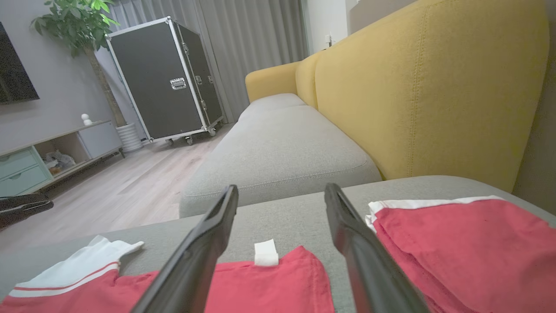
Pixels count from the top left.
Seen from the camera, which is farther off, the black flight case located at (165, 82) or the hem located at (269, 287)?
black flight case
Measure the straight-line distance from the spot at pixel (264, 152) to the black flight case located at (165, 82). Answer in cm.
220.6
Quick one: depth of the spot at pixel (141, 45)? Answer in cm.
212.7
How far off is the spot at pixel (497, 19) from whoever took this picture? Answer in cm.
36.0
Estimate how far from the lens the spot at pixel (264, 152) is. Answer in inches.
26.0
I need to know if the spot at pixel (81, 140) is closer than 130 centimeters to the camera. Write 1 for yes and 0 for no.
0
